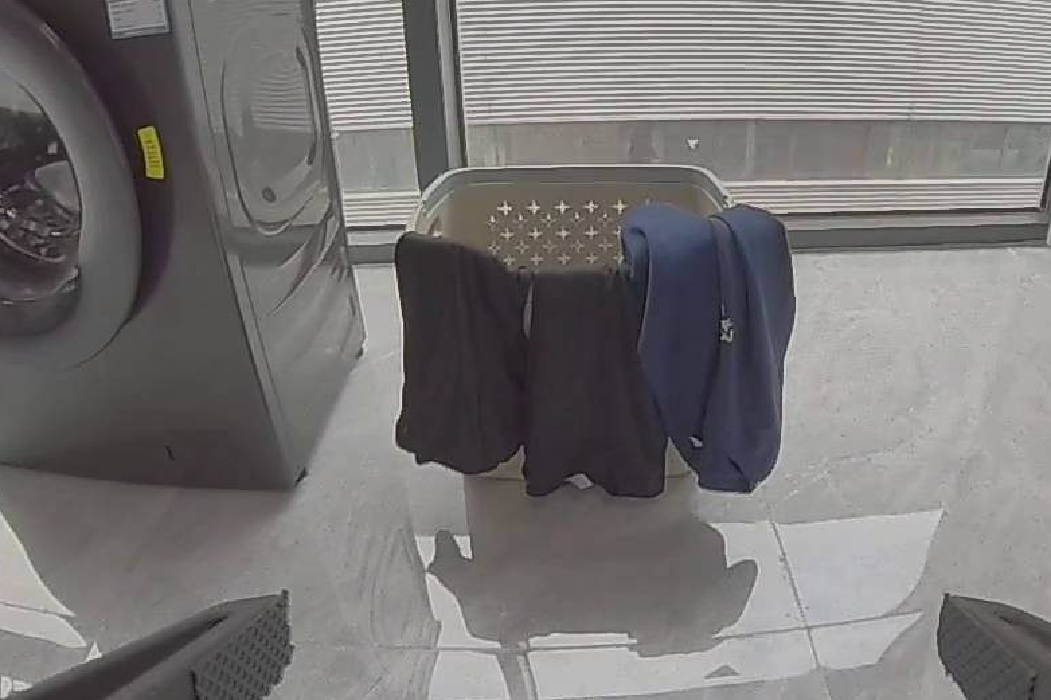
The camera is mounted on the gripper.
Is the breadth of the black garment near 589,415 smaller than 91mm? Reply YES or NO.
NO

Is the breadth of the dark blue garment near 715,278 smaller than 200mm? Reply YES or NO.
YES

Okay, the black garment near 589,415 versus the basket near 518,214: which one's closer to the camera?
black garment

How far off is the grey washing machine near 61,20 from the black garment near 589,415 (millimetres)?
697

